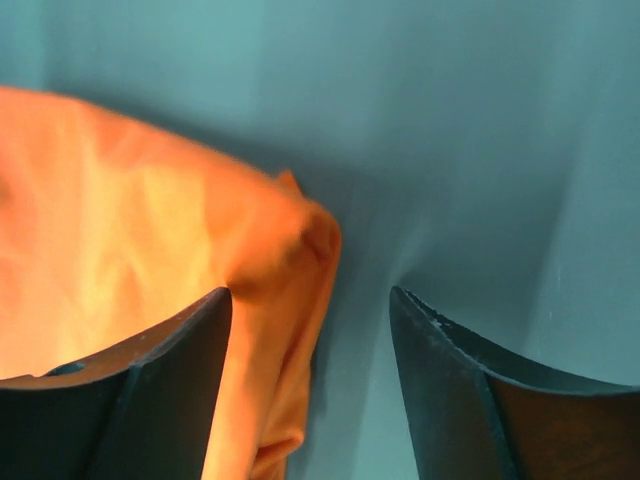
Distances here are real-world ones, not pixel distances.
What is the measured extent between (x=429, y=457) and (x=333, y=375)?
0.075 metres

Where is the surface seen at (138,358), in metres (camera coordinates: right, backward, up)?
(-0.038, -0.081, -0.024)

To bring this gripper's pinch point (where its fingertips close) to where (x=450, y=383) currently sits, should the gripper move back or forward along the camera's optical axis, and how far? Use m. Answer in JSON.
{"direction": "back", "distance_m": 0.064}

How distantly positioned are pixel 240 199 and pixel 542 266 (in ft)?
0.336

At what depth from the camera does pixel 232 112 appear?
0.174 m

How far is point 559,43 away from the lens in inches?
4.60

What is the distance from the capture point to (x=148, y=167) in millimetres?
147

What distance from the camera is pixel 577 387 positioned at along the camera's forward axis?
2.44 inches

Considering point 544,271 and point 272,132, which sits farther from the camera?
point 272,132

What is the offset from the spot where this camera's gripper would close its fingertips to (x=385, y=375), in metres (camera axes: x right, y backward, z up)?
(0.030, -0.011, -0.034)

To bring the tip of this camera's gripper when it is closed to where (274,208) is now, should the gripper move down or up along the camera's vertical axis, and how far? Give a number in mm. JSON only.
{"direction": "up", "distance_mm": 31}

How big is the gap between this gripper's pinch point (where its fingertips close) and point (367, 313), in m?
0.026

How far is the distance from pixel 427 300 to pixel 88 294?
0.155 meters

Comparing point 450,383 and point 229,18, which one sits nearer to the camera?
point 450,383

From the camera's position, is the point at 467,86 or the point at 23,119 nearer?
the point at 467,86

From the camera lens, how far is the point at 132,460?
7.0 centimetres

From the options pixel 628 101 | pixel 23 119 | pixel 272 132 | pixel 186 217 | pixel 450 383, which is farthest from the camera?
pixel 23 119

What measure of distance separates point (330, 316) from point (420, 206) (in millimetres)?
60

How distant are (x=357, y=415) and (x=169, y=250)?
0.346 feet

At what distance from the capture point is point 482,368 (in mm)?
77

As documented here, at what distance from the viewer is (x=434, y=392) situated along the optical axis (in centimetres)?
9.6

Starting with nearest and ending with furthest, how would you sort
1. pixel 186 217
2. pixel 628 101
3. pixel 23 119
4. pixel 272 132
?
pixel 628 101, pixel 186 217, pixel 272 132, pixel 23 119

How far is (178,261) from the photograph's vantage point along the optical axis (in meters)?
0.156

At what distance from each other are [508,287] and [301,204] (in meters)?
0.076

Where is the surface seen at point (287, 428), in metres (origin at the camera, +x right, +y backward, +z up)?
(-0.013, -0.162, -0.077)

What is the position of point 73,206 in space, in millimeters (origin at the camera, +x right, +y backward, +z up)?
(-123, -194, 18)

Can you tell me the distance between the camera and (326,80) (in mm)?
152
